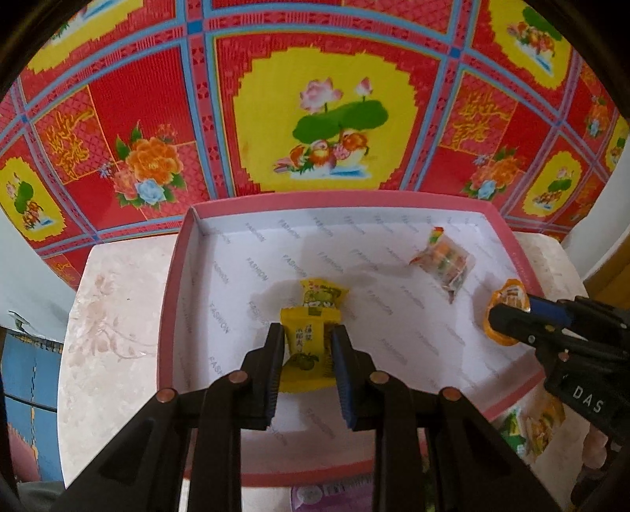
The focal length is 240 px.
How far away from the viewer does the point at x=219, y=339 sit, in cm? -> Approximately 13.7 centimetres
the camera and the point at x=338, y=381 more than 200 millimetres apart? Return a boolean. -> False
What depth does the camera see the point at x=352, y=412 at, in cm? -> Approximately 6.7 centimetres
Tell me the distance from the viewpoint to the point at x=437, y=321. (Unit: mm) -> Approximately 151 millimetres
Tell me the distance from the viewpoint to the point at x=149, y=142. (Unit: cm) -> Approximately 11.5 centimetres
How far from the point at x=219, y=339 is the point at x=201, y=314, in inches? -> Approximately 0.8 inches
